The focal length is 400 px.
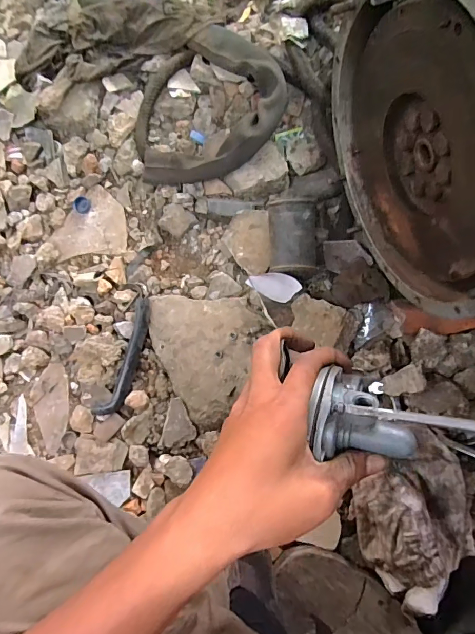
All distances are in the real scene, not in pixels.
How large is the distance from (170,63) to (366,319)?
1.840 feet

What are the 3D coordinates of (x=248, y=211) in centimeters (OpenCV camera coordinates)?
(1.8, -18.2, 69.3)

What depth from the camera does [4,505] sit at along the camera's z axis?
0.882ft

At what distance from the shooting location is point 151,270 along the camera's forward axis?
71.0cm

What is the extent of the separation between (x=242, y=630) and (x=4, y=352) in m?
0.587

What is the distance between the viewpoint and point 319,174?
655mm

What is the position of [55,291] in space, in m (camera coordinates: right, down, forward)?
(-0.326, -0.046, 0.717)

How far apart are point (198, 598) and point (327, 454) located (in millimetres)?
181

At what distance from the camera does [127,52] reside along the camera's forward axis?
716 millimetres

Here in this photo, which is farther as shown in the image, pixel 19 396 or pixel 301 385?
pixel 19 396

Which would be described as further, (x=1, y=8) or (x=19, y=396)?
(x=1, y=8)

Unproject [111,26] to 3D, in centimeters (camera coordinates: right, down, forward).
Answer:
(-22.3, -51.1, 70.6)

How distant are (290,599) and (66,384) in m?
0.472

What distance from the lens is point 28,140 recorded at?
29.38 inches

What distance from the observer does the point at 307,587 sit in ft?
1.746

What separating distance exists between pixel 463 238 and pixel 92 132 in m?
0.648

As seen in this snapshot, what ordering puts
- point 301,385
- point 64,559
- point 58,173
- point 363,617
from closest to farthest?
point 301,385, point 64,559, point 363,617, point 58,173

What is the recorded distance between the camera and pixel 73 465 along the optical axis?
652mm

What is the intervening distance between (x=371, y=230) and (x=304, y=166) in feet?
0.553

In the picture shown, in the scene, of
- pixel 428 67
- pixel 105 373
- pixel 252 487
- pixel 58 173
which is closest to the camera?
pixel 252 487

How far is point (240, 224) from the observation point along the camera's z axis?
0.692 metres

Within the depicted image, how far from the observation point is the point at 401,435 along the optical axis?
253 mm

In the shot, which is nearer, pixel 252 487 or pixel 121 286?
pixel 252 487
